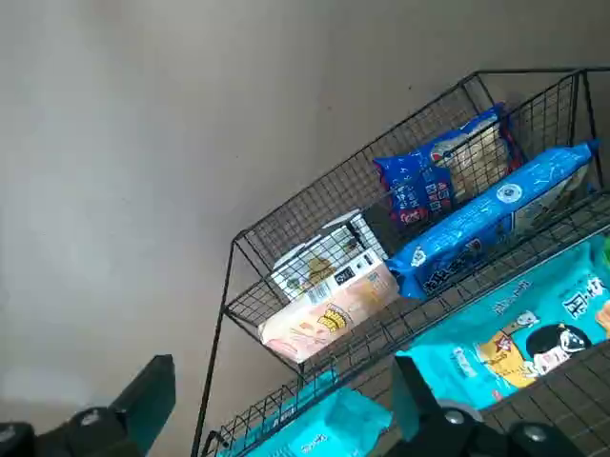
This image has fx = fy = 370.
| the small box located at (x=360, y=288) along-axis distance ahead of gripper | 23 centimeters |
| sideways move to the small box located at (x=360, y=288) | right by 6 centimeters |
